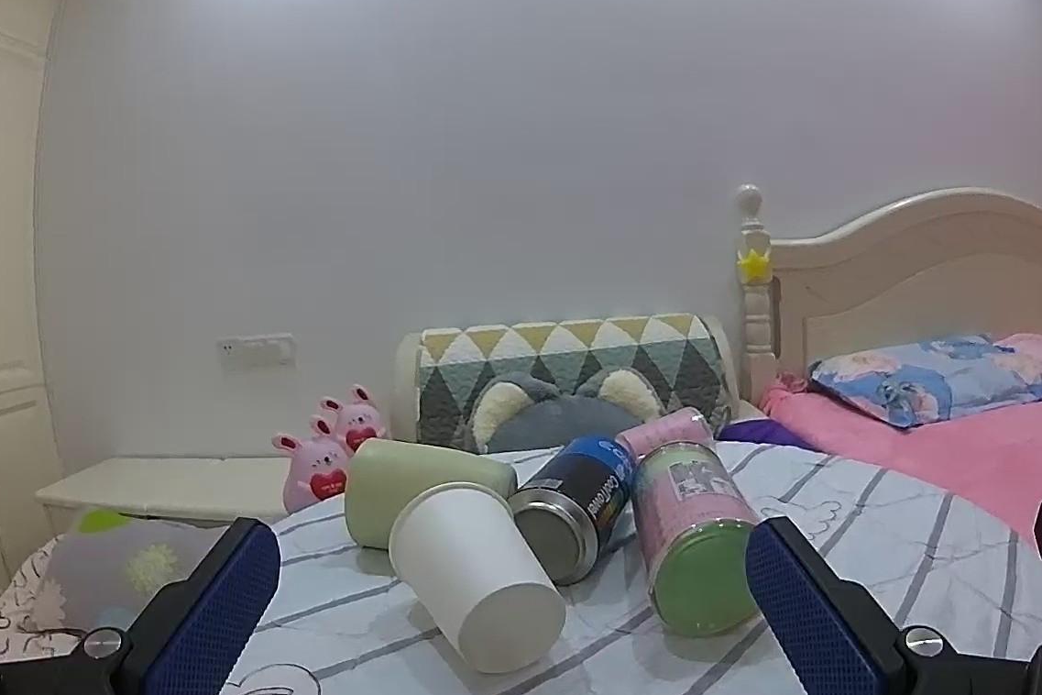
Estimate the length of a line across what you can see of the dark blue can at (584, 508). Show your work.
Physical span ≈ 5.9 cm
Edge pixels: (543, 466), (610, 536)
Span in pixels = √((610 − 543)² + (536 − 466)²) = 97 px
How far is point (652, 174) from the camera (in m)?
1.291
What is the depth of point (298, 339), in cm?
140.5
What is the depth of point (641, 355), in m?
1.193
